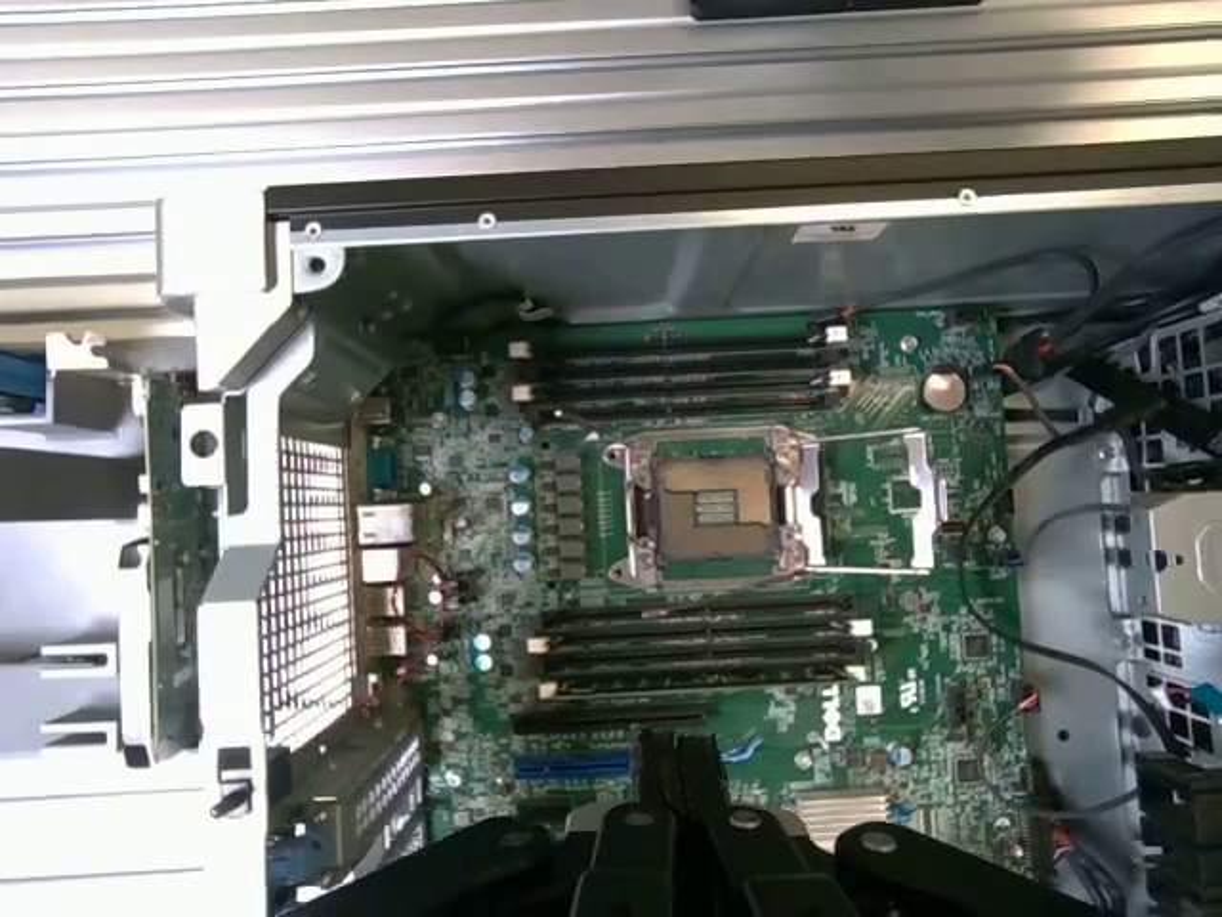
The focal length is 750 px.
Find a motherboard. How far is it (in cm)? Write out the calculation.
Pixel: (684, 526)
Edge pixels: (363, 608), (959, 590)
Apparent size = sqrt((959 - 363)^2 + (608 - 590)^2) = 596 px
Real size: about 27.7 cm
Depth = focal length * real size / apparent size = 750 * 27.7 / 596 = 34.9 cm
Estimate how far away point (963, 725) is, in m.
0.350
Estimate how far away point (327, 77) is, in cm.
39.0
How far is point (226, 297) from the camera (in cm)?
21.4
